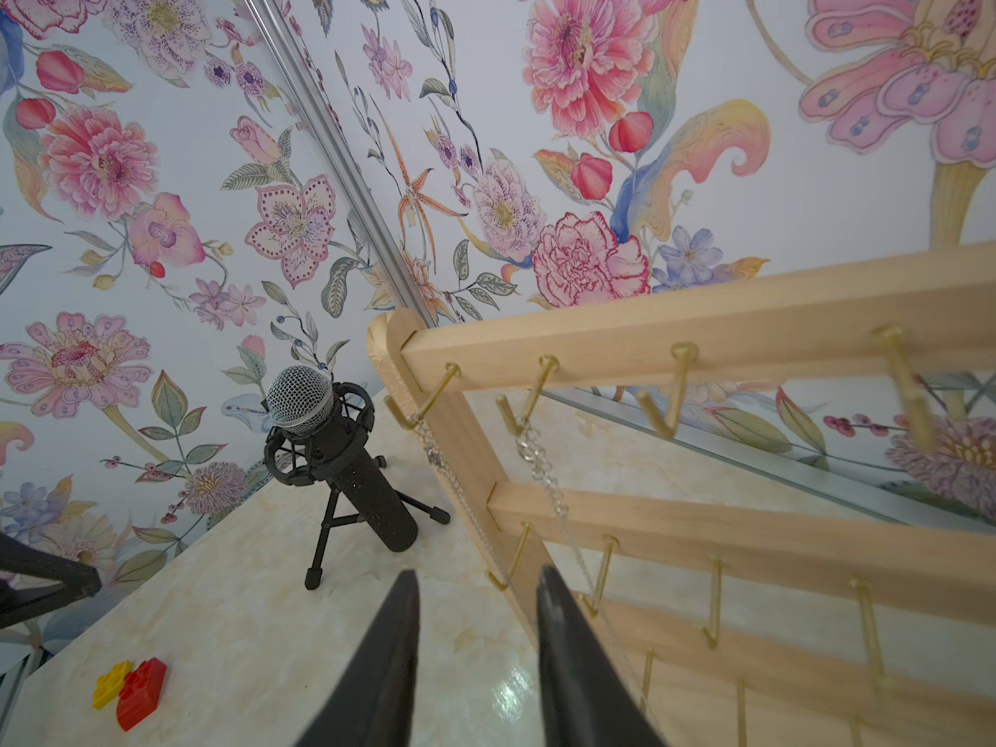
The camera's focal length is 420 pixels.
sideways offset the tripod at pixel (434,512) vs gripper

1.9 in to the left.

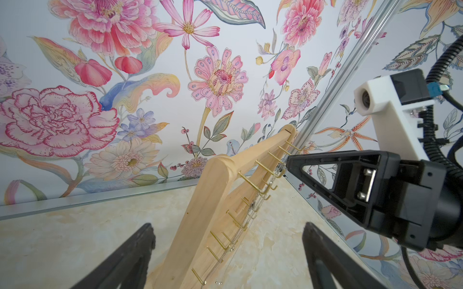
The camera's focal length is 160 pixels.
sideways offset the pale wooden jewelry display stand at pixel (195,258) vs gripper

1.2 in to the left.

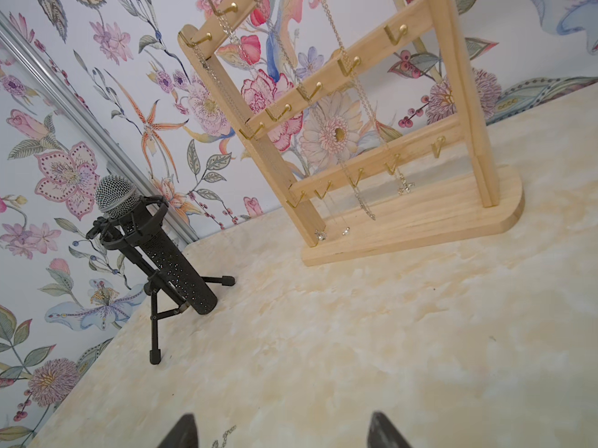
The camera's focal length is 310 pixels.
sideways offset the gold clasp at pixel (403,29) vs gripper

3.5 in to the right.

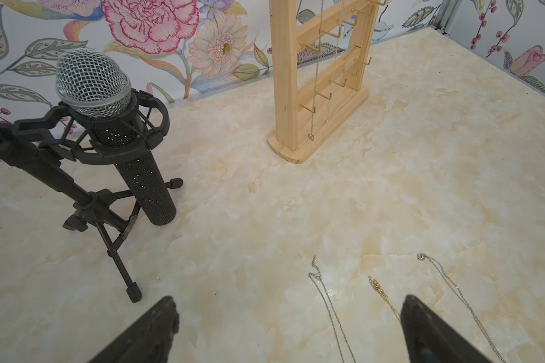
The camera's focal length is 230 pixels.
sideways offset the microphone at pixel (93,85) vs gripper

6.4 in to the left.

